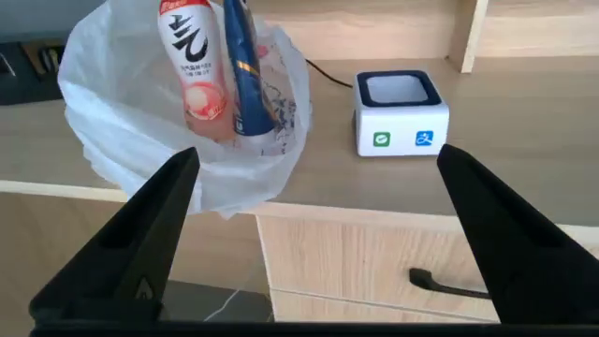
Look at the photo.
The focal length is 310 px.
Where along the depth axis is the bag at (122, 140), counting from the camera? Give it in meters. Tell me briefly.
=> Approximately 0.256 m.
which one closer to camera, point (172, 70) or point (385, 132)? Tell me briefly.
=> Point (385, 132) is nearer the lens.
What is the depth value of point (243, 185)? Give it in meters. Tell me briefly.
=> Estimated at 0.284 m.
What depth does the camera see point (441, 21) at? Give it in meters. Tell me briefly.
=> Roughly 0.633 m.
